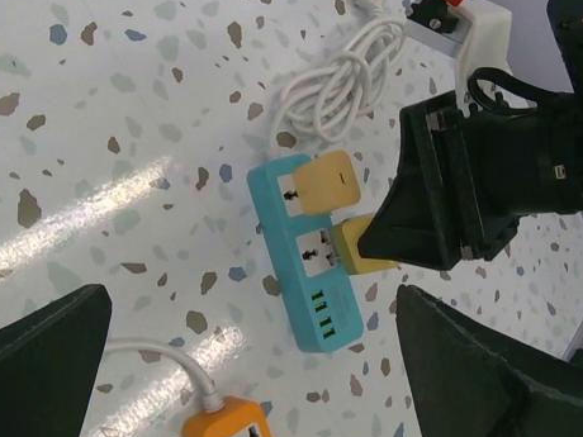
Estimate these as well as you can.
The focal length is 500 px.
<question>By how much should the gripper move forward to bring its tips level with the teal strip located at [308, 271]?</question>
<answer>Roughly 143 millimeters</answer>
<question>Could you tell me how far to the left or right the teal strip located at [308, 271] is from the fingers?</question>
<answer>33 millimeters to the right</answer>
